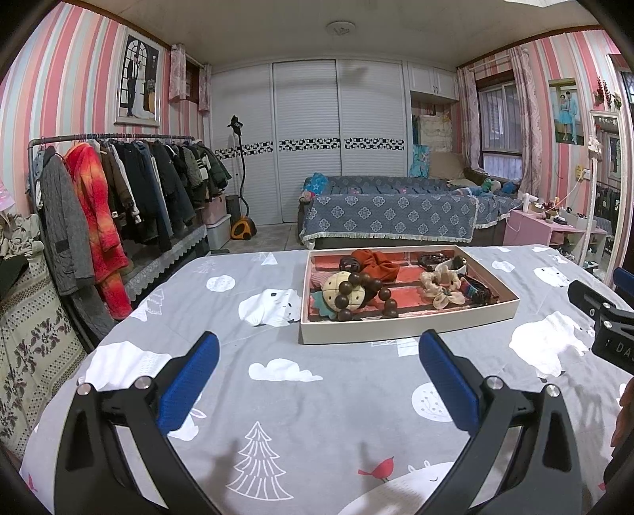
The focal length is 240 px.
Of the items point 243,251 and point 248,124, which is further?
point 248,124

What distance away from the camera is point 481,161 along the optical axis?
9.345ft

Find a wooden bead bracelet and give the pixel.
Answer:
[363,295]

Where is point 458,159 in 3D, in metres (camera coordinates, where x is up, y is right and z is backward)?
(1.596, 2.234, -3.168)

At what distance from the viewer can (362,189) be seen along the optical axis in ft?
9.587

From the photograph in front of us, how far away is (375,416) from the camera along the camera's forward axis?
0.633 ft

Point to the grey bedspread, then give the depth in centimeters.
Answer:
(277,396), 22.1 centimeters

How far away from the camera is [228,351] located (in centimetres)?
28.3

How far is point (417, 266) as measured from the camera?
0.478 meters

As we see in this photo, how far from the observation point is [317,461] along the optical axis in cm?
15.2

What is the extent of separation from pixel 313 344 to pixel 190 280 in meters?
0.310

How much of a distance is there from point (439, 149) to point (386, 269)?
12.609 ft

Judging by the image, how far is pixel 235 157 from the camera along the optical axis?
326.6 centimetres

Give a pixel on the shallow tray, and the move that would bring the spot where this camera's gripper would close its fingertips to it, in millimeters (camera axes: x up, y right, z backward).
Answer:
[408,327], offset (-50, 115, -154)

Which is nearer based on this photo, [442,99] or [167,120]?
[167,120]

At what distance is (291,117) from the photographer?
10.089 feet

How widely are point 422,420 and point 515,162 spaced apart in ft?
11.366

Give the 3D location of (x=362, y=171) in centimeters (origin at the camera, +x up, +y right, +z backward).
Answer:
(130.7, 66.8, -339.1)

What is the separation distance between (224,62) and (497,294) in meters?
4.118

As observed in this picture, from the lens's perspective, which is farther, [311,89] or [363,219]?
[311,89]
